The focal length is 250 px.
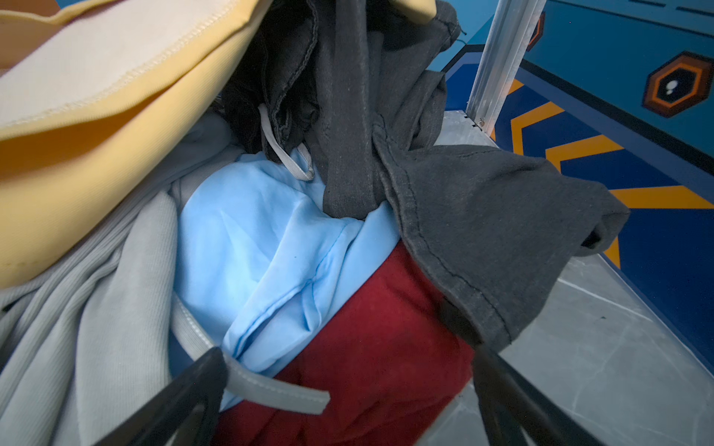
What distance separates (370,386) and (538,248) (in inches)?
4.86

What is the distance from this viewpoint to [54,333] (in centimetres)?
10.3

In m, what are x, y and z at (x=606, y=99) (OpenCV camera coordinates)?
(0.274, -0.116, 0.265)

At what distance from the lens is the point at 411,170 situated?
168 mm

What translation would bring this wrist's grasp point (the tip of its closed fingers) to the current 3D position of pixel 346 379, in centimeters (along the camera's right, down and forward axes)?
(0.0, 2.5, 2.8)

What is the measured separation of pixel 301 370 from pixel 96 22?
0.656 ft

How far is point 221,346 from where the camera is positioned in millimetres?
105

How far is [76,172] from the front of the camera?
110 millimetres

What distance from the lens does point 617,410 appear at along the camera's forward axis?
0.491 ft

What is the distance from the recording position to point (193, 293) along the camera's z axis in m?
0.120

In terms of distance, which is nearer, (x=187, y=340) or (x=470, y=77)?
(x=187, y=340)

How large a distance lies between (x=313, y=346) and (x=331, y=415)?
2.9 cm

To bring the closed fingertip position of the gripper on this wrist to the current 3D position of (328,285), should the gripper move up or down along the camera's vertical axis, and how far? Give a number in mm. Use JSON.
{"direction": "up", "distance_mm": 19}

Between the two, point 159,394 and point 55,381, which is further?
point 55,381

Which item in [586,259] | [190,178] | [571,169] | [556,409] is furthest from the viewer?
[571,169]

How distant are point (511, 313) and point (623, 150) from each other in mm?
261

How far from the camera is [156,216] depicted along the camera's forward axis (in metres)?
0.130

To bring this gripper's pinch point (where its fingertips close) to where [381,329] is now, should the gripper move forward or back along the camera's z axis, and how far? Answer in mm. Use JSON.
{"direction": "forward", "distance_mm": 43}

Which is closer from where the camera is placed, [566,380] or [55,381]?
[55,381]

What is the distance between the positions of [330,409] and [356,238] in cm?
8.0

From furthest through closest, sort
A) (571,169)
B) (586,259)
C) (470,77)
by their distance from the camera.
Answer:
1. (470,77)
2. (571,169)
3. (586,259)

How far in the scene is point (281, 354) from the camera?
104 millimetres

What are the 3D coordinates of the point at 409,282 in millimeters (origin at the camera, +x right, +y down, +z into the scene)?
(39, 41, 162)

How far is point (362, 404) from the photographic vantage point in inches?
4.72

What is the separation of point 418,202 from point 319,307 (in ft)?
0.280

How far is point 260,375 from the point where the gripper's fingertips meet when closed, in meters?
0.036

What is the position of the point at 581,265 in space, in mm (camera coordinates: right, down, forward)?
(201, 40, 215)
